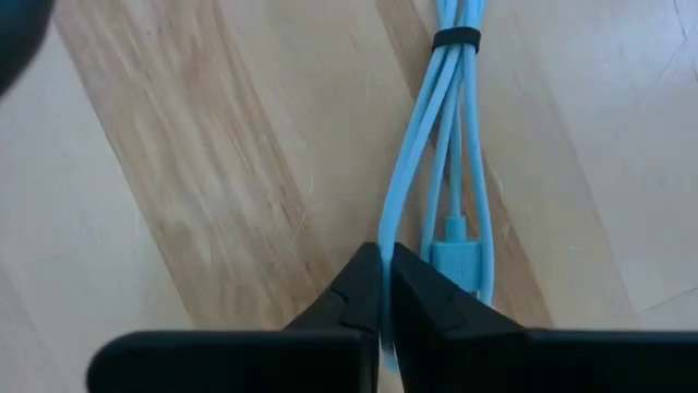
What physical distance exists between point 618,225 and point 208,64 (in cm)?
13.8

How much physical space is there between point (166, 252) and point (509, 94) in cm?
11.5

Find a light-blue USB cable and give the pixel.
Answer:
(443, 164)

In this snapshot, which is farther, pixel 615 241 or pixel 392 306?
pixel 615 241

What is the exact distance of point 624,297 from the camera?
0.12 m

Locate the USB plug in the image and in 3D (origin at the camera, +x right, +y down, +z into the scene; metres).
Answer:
(458, 259), at (0.032, 0.018, 0.105)

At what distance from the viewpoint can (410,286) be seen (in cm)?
7.6

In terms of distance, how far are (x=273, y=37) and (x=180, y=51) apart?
27 mm

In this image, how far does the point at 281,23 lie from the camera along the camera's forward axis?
10.3cm

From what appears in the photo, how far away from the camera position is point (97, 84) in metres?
0.10

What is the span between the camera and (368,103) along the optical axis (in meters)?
0.11

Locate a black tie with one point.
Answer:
(456, 40)

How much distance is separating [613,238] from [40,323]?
180 mm

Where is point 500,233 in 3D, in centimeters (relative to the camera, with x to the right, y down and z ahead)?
(4.7, 1.0, 11.2)

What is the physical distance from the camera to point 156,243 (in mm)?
105

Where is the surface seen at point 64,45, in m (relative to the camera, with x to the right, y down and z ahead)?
(-0.082, -0.044, 0.100)

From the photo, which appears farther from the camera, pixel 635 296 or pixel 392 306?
pixel 635 296

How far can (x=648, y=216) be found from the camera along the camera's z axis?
115 mm

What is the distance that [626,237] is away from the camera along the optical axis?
11.5cm
